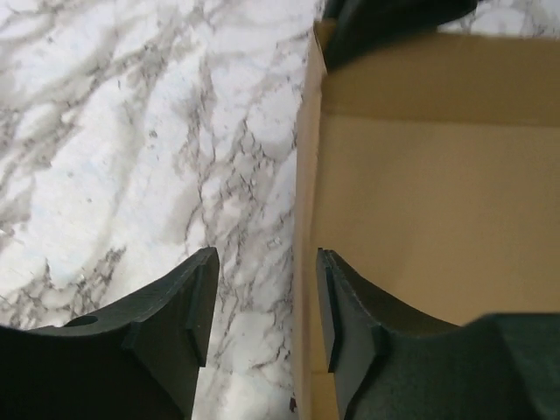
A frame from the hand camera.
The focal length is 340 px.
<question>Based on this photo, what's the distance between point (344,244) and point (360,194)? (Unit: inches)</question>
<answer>Around 1.6 in</answer>
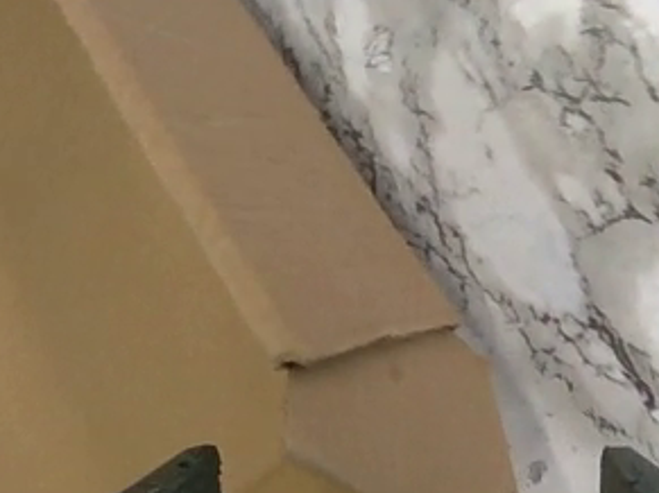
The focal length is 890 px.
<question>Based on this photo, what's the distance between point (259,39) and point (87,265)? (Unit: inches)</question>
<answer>Around 3.8 in</answer>
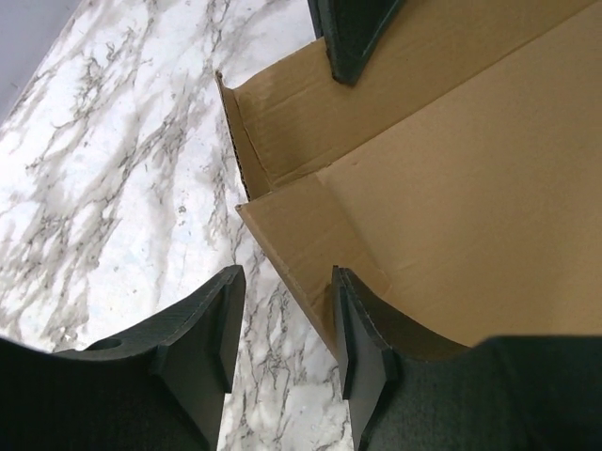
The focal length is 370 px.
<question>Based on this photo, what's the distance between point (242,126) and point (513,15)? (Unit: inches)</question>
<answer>Around 6.1 in</answer>
